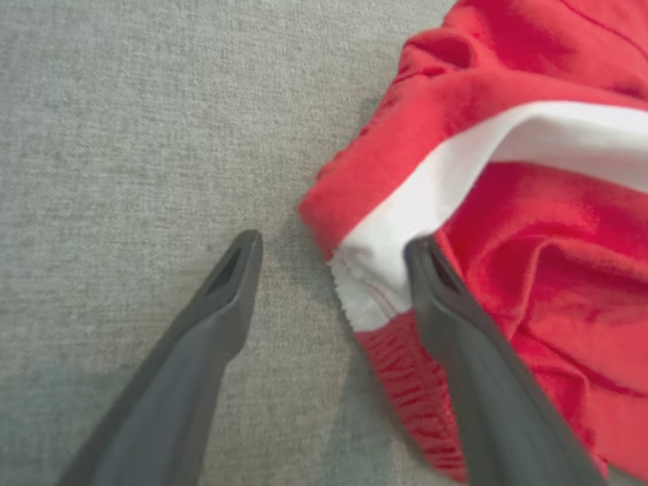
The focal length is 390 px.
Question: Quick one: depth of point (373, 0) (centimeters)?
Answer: Around 16.6 cm.

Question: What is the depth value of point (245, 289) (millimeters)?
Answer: I'd say 87 mm.

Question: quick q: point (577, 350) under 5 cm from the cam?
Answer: No

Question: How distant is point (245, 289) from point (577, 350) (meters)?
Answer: Just about 0.097 m.

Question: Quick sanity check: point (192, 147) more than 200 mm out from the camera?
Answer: No

